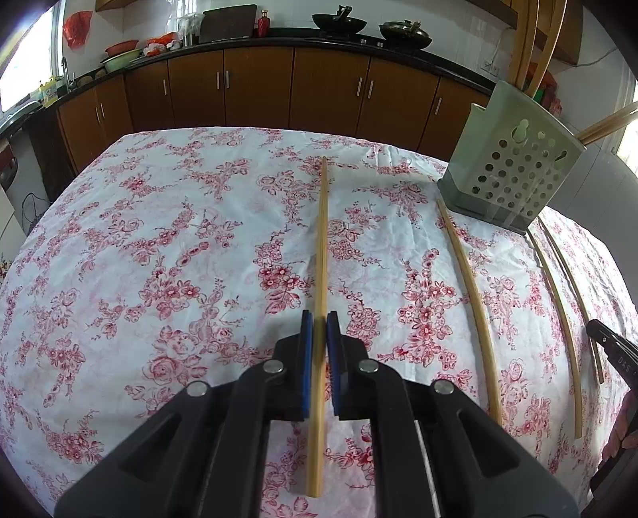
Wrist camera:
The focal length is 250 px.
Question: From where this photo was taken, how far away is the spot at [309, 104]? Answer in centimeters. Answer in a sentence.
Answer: The depth is 111 centimeters.

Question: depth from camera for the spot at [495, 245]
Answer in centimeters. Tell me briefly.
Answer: About 20 centimeters from the camera.

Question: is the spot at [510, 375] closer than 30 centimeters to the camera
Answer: yes

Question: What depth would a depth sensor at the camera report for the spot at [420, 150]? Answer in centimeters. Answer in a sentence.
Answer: The spot at [420, 150] sits about 124 centimeters away.

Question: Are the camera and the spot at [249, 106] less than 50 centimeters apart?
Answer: no

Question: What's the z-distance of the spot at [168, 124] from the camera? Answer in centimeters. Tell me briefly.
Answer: Roughly 117 centimeters.

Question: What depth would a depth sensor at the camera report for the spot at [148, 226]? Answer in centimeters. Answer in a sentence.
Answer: It's 16 centimeters away.

